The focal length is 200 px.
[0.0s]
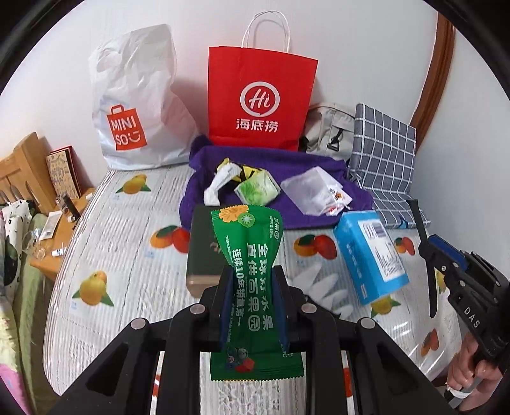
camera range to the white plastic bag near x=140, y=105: 266 millimeters.
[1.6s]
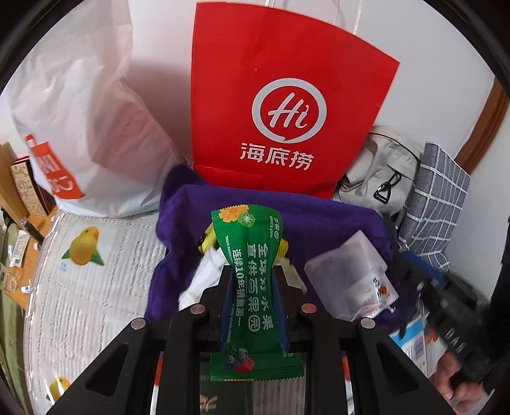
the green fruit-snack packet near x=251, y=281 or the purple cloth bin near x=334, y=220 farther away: The purple cloth bin.
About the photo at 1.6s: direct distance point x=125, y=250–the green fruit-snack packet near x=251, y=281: 205 millimeters.
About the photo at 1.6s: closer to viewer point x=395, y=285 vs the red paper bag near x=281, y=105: The red paper bag near x=281, y=105.
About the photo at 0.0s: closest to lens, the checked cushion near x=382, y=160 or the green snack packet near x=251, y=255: The green snack packet.
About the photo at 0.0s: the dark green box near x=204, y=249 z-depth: 237 millimeters.
